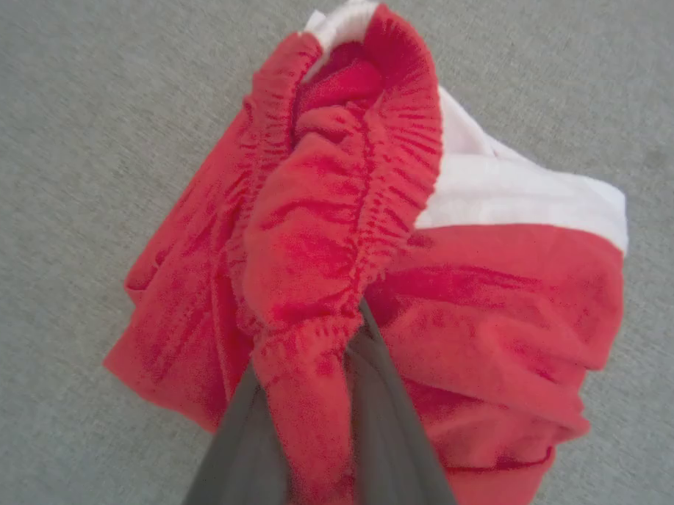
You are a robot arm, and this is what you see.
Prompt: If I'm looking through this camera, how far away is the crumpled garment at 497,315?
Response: 9.9 cm

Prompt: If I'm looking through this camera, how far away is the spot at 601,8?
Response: 17.4 cm

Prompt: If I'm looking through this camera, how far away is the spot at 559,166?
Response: 15.3 cm

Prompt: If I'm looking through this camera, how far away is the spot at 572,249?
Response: 10.7 cm

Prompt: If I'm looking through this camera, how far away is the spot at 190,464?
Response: 11.9 cm

